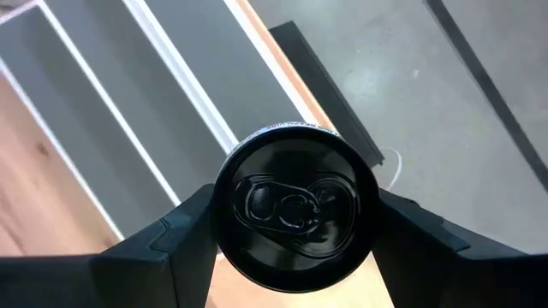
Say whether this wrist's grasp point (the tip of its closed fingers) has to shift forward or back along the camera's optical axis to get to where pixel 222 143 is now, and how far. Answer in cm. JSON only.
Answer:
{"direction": "forward", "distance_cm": 17.6}

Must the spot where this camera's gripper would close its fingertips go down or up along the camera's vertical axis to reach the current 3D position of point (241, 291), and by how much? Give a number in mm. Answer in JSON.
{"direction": "down", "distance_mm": 159}

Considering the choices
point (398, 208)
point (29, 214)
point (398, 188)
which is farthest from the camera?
point (398, 188)

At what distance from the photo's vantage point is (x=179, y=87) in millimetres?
284

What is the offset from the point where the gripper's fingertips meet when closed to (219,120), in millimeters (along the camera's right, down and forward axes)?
(-58, -48, 142)

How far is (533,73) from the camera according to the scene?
54.79 inches

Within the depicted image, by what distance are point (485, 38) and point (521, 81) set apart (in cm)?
28.8

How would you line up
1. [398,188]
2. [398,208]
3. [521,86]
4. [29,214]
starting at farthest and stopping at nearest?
[521,86] → [398,188] → [29,214] → [398,208]

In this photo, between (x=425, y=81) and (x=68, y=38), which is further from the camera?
(x=425, y=81)

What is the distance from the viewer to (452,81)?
4.385ft

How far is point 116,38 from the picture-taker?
0.281 meters

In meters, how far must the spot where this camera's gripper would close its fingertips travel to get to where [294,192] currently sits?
0.018

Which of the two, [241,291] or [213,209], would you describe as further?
[241,291]

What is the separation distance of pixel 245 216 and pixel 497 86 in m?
1.725

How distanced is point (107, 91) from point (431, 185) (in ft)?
4.492

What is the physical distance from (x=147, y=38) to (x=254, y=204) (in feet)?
0.862

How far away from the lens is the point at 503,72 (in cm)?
137.3

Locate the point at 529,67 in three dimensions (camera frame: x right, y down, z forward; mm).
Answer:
(1291, -429, 1390)

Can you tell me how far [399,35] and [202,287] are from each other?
150.6 cm

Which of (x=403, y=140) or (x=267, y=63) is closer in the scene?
(x=267, y=63)

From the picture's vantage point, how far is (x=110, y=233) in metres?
0.342

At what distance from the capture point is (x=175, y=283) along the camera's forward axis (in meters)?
0.063

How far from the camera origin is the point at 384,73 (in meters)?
1.298

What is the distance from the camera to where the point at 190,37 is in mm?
252

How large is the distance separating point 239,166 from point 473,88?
5.336 feet

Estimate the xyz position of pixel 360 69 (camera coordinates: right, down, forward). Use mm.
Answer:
(401, -382, 1284)

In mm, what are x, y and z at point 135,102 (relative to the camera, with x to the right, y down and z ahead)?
(-138, -51, 280)
